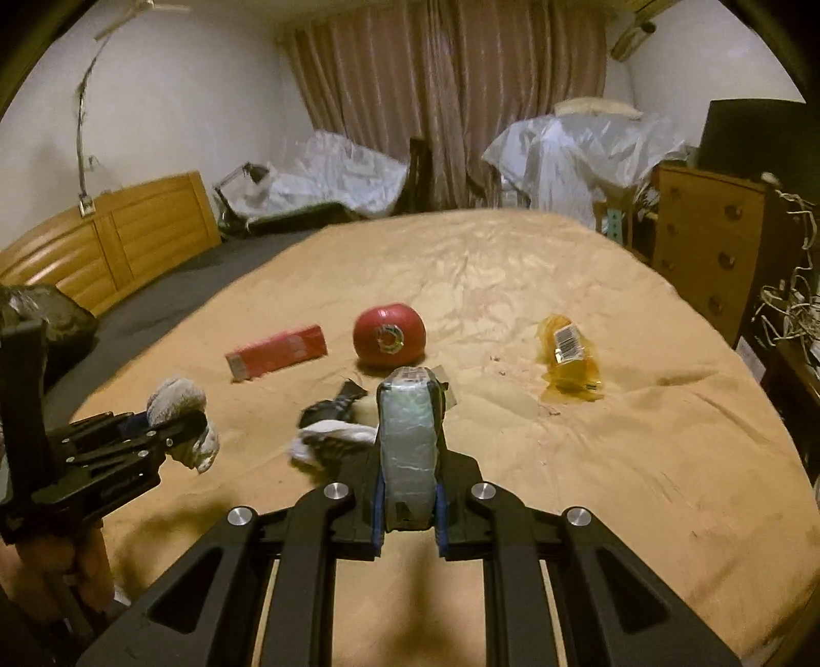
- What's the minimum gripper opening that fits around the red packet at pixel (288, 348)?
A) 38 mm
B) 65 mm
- A
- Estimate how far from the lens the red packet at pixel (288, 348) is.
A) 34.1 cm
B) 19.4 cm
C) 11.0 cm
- A
